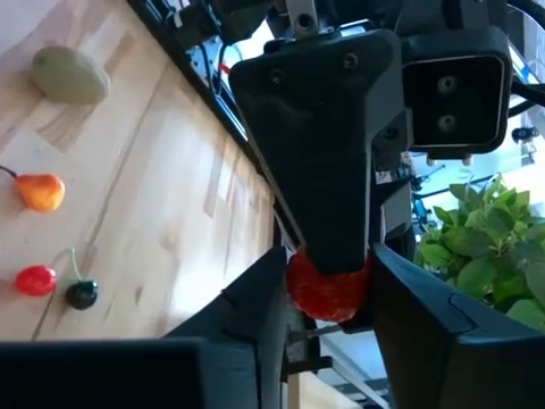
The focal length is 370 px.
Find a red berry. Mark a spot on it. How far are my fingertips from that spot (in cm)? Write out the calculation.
Where the fingertips would meet: at (334, 265), depth ≈ 10.9 cm
Red berry: at (36, 277), depth ≈ 27.4 cm
Forward = object depth − fingertip depth = 27.4 − 10.9 = 16.5 cm
Right of the fingertips ≈ -20.6 cm
Down from the fingertips ≈ 3.8 cm
Total distance = √(forward² + right² + down²) = √(16.5² + (-20.6)² + 3.8²) = 26.7 cm
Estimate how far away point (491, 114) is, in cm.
16.3
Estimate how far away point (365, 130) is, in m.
0.111
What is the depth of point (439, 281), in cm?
7.9
